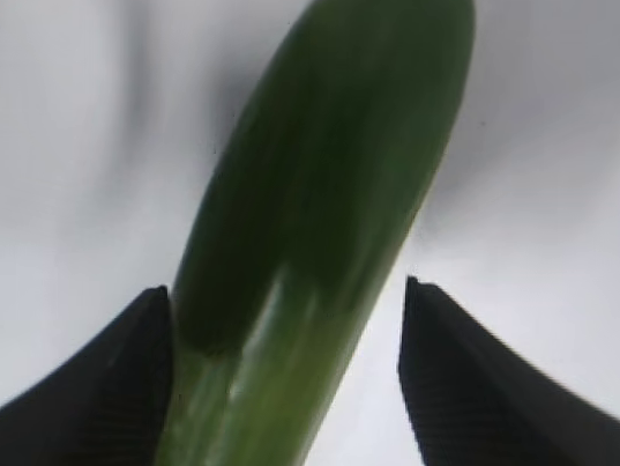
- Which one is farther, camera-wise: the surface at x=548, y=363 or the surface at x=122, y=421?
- The surface at x=548, y=363.
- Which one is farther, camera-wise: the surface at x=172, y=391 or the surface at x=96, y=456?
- The surface at x=172, y=391.
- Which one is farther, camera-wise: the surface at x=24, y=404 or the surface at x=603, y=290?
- The surface at x=603, y=290.
